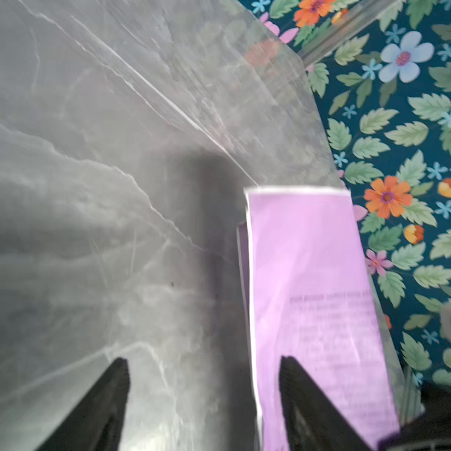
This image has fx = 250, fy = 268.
**Question:** If the gripper were to line up with the paper at <312, 317>, would it shift left or right?
**Answer:** right

